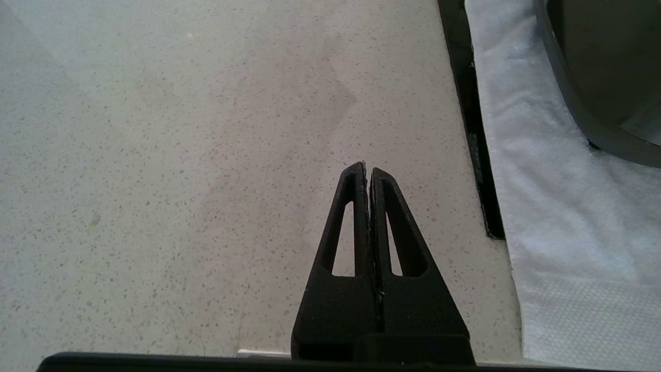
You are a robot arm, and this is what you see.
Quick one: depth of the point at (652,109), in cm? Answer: 28.1 centimeters
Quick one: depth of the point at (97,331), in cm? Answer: 26.1 centimeters
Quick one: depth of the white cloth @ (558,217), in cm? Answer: 29.8 centimeters
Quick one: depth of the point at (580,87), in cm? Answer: 29.3 centimeters
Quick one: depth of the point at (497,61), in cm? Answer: 40.0 centimeters
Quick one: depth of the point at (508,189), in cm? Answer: 31.5 centimeters
